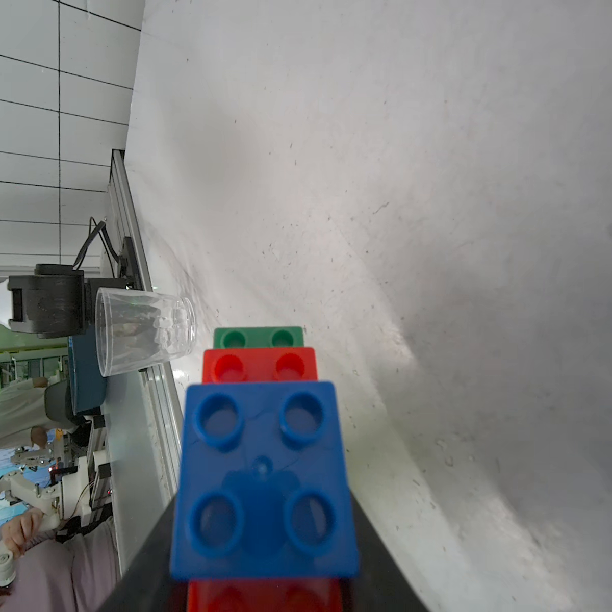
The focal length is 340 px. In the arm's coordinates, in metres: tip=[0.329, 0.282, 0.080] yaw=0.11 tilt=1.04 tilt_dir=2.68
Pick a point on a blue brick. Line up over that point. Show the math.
Blue brick: at (262, 477)
Going straight down, the gripper lands at: (407, 447)
Offset right in the picture ≈ 0.024 m, after correcting for the viewing angle (in raw pixels, the point is left of the landing spot)
Offset up in the picture ≈ 0.019 m, after correcting for the viewing angle (in raw pixels, the point is below the landing spot)
Picture right, in the arm's axes = (cos(yaw), sin(yaw)) = (cos(0.11), sin(0.11)) = (0.994, 0.110)
Picture up, in the arm's axes = (-sin(yaw), cos(yaw)) = (-0.110, 0.994)
Move = offset right × picture right + offset up × picture up = 0.024 × (0.994, 0.110) + 0.019 × (-0.110, 0.994) = (0.022, 0.022) m
Goal = tip + move = (0.329, 0.282) + (0.022, 0.022) = (0.351, 0.304) m
Length of the move = √(0.022² + 0.022²) = 0.031 m
Lined up before moving (within 0.02 m)? 0.031 ≥ 0.02, so no
